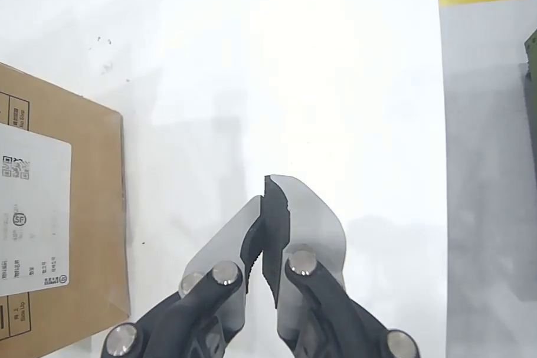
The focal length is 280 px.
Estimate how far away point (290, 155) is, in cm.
25.8
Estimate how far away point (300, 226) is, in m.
0.100
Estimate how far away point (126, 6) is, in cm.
33.2
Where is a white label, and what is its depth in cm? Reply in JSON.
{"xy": [22, 170], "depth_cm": 22.2}
